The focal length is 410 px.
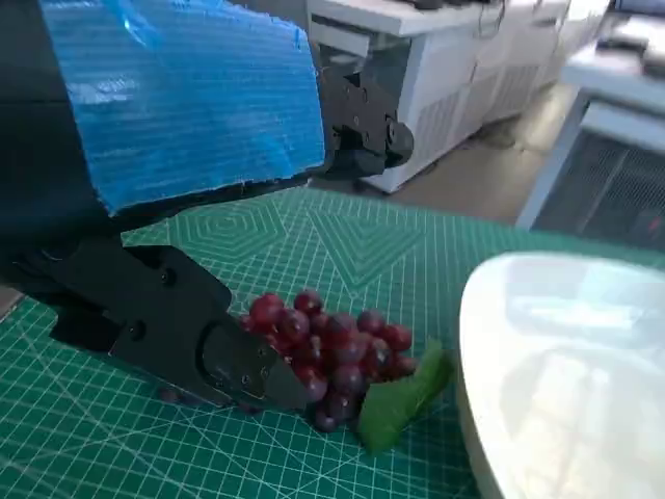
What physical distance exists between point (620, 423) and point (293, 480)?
0.210 meters

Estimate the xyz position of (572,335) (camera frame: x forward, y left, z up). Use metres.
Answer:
(0.308, -0.184, -0.063)

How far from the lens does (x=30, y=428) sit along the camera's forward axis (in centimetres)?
21.1

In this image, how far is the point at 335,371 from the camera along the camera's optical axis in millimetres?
212

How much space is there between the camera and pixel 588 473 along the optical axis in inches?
9.04

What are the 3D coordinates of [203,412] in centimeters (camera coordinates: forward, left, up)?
(23.1, 7.3, -9.1)

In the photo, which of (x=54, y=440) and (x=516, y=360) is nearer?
(x=54, y=440)

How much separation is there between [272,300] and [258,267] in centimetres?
10.9

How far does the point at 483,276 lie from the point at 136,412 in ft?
0.751

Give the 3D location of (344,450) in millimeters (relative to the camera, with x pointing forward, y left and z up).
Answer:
(223, -7, -109)

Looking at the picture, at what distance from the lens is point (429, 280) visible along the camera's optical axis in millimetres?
353

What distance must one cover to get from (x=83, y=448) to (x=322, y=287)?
185 mm

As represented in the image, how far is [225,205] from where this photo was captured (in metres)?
0.404

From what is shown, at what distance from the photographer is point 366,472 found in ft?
0.704

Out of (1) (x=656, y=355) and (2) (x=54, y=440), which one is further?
(1) (x=656, y=355)

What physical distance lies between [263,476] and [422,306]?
176 millimetres

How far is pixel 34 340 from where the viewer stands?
0.831 ft

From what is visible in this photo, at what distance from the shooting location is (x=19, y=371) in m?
0.235

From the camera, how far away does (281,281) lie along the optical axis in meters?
0.327

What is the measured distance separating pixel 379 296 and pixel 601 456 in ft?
0.567

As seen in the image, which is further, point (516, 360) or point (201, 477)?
point (516, 360)
